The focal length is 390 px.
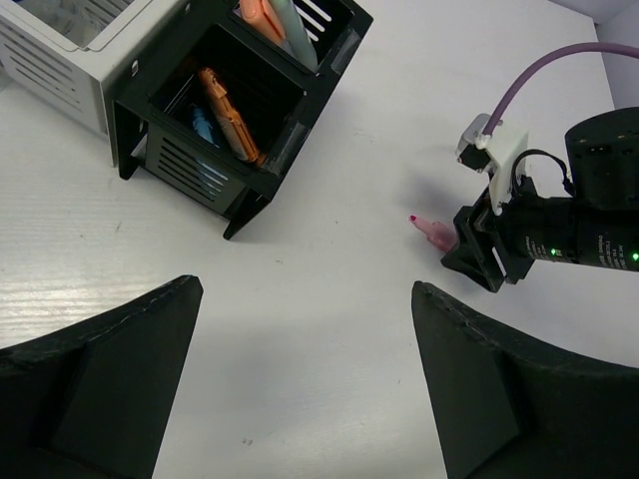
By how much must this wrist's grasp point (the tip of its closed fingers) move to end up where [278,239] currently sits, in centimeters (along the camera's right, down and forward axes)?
(-3.4, -2.1, 23.3)

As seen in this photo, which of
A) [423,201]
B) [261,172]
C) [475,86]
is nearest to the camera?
[261,172]

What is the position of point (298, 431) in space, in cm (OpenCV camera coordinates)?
(-1.9, 17.0, 35.3)

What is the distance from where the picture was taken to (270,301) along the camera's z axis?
36.6cm

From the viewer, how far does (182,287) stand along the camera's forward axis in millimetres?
133

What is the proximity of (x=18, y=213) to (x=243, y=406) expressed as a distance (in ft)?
0.77

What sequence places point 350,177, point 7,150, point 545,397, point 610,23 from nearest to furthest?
1. point 545,397
2. point 7,150
3. point 350,177
4. point 610,23

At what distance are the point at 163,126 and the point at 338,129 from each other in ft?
0.81

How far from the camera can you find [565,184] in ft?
1.03

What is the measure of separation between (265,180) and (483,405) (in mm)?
193

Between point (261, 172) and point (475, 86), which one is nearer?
point (261, 172)

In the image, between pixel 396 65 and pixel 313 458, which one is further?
pixel 396 65

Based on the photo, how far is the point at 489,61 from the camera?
1.911ft

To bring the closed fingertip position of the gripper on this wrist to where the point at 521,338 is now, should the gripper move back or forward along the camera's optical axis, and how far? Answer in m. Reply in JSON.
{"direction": "back", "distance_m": 0.060}

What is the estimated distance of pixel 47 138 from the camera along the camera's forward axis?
1.032 ft

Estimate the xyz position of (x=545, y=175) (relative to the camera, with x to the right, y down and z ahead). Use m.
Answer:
(0.338, -0.102, 0.581)

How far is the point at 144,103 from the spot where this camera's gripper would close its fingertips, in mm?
154

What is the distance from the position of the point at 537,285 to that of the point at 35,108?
1.935 feet

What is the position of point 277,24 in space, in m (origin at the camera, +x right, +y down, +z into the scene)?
(-0.031, -0.160, 0.285)

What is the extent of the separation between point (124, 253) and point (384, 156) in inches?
11.64

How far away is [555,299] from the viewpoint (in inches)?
21.08

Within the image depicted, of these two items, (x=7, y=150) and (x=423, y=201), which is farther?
(x=423, y=201)

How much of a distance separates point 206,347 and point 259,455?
0.10 m

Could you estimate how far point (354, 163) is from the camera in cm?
43.9

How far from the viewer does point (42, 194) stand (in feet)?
1.00

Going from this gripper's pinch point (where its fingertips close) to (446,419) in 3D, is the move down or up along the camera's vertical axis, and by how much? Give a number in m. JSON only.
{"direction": "down", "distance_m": 0.032}

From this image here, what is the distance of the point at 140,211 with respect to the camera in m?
0.33
